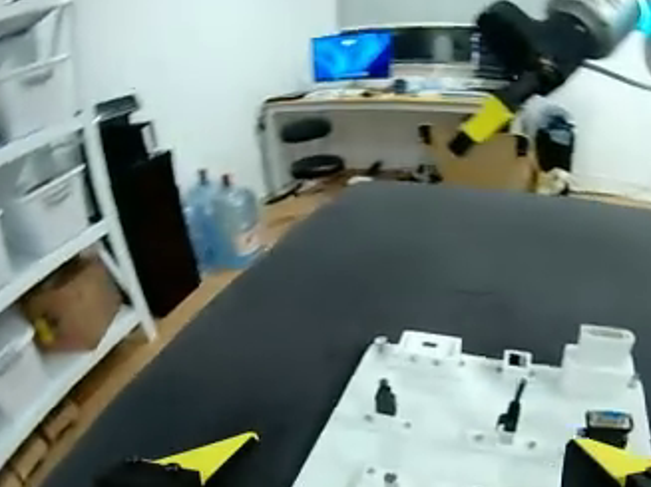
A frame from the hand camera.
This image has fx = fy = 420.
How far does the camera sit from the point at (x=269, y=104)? 2.731 m
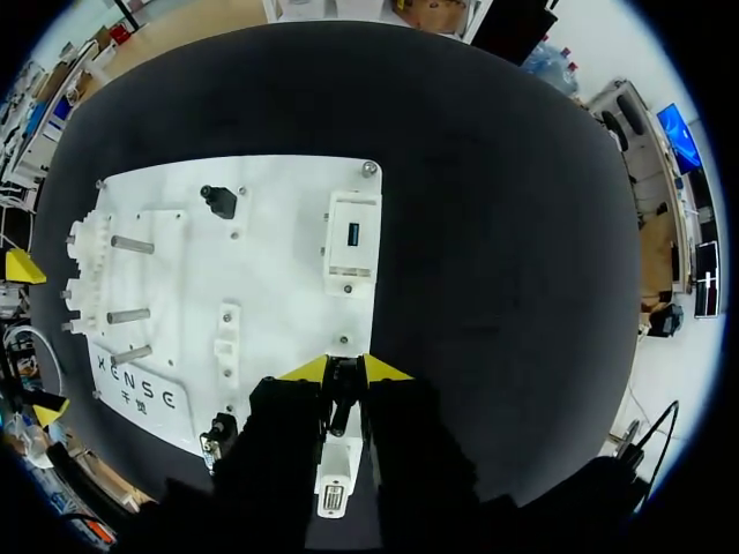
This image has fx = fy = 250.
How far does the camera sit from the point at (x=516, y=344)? 0.155 m
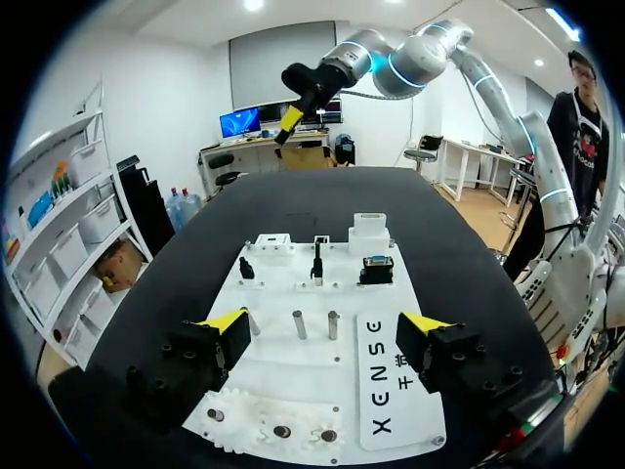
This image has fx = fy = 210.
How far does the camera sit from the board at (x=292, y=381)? 0.152 m
